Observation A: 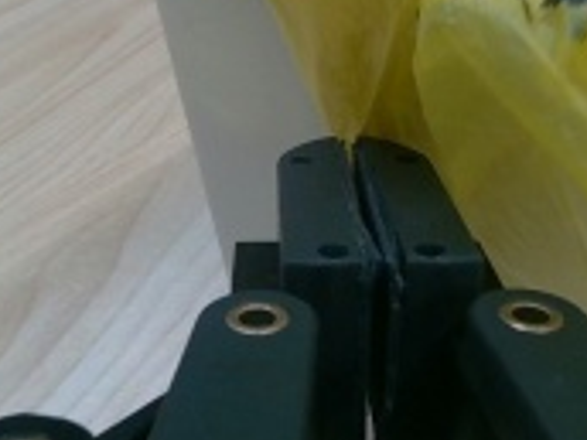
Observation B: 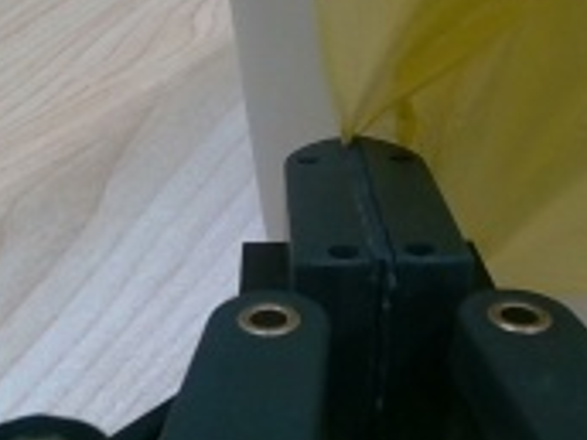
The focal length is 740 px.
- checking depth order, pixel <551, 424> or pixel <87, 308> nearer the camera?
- pixel <551, 424>
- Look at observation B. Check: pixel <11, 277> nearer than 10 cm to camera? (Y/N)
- N
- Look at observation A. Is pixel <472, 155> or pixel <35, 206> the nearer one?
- pixel <472, 155>
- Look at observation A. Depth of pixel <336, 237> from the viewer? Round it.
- approx. 9 cm
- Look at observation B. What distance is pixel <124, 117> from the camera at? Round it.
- approx. 23 cm
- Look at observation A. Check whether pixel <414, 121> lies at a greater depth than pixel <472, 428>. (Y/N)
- Y
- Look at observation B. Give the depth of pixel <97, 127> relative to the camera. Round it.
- approx. 23 cm
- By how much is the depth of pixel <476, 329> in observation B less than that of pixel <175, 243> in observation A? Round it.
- 18 cm
